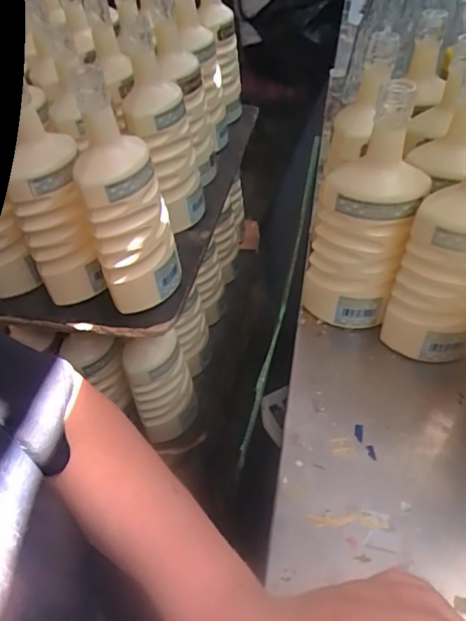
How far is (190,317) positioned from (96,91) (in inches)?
14.72

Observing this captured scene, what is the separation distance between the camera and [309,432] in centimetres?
46.9

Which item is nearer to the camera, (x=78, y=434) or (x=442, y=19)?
(x=78, y=434)

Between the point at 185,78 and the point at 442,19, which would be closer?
the point at 442,19

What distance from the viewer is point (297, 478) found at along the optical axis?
17.18 inches

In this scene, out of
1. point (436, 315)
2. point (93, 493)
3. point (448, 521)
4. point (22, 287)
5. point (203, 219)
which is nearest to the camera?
point (93, 493)

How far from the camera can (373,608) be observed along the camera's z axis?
0.256m

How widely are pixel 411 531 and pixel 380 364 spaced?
178 mm

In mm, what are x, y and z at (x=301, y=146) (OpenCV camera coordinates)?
(205, -492, 1478)

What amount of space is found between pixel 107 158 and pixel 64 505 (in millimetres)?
290

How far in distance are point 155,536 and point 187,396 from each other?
1.342 ft

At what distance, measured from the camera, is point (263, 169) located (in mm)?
1548

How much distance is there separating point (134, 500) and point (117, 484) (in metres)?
0.016

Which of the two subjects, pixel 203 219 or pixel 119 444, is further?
pixel 203 219

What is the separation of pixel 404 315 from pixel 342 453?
152 mm

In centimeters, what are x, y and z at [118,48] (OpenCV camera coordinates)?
(-13.9, -31.9, 60.2)

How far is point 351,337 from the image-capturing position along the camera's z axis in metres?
0.557

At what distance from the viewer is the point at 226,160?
766mm

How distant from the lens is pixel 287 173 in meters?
1.522

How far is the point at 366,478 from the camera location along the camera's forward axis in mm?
435

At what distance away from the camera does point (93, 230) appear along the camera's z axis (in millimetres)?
478

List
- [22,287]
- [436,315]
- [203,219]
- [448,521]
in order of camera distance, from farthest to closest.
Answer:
[203,219], [22,287], [436,315], [448,521]

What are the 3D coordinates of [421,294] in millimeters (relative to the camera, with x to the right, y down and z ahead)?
(180, -15, 471)
